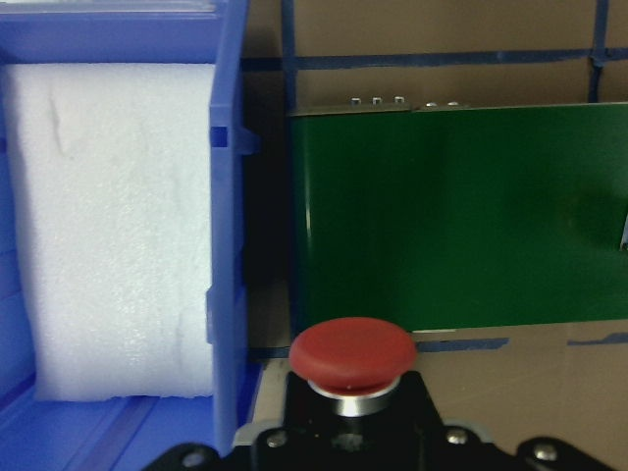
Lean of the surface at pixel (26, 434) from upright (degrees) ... 2
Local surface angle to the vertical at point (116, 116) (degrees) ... 87
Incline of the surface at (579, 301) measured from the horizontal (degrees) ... 2
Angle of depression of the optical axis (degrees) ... 80
